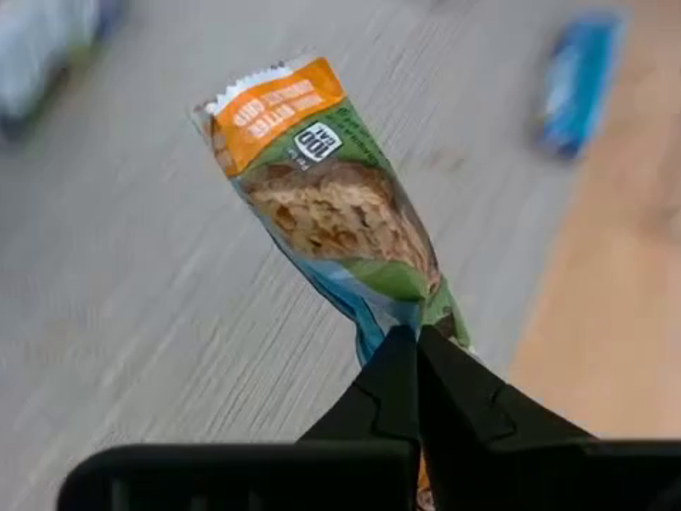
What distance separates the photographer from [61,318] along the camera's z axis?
0.221m

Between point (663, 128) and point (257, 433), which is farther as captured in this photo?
point (663, 128)

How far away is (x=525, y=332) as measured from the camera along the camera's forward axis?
9.67 inches

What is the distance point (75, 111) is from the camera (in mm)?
265

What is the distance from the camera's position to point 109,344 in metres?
0.219

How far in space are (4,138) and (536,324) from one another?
0.999 feet

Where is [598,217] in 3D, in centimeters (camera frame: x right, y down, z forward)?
(16.3, -2.4, 28.1)

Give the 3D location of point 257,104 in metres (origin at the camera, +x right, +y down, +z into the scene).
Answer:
(-0.019, -0.035, 0.108)

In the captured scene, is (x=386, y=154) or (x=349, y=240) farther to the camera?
(x=386, y=154)

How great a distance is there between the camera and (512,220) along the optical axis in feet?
0.894

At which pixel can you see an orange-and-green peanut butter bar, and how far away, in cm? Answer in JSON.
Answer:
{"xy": [327, 200], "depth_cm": 10.1}

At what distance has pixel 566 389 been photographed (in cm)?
23.6

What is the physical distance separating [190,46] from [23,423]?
0.745 ft

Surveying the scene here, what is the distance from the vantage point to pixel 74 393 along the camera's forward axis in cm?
20.9

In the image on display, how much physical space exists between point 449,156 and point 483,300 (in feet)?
0.308

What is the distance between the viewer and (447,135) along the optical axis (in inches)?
11.46

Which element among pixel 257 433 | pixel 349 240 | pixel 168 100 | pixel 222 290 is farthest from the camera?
pixel 168 100

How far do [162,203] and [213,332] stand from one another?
0.077 m
